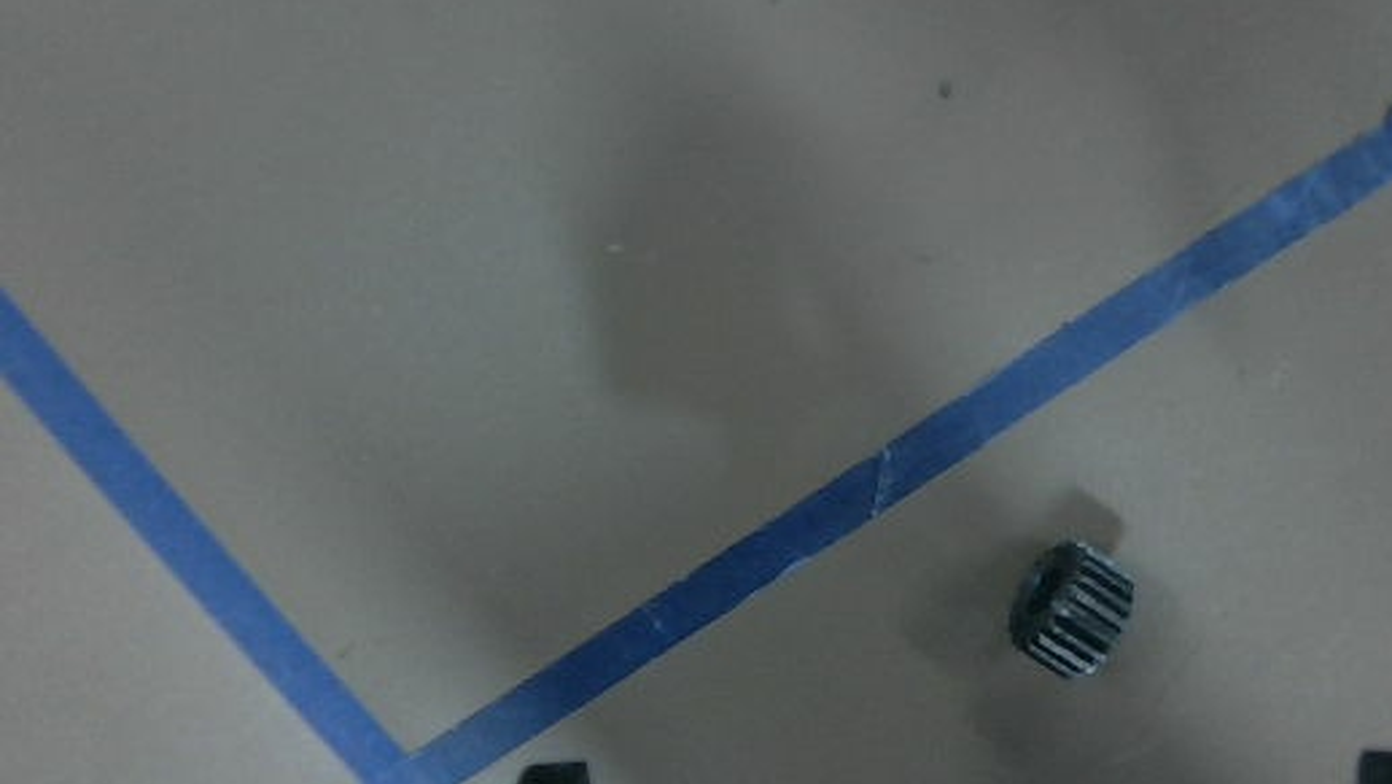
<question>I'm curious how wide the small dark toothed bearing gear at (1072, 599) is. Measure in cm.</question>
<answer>About 1.9 centimetres.</answer>
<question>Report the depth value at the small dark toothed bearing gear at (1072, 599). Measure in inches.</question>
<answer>I'd say 8.6 inches.</answer>
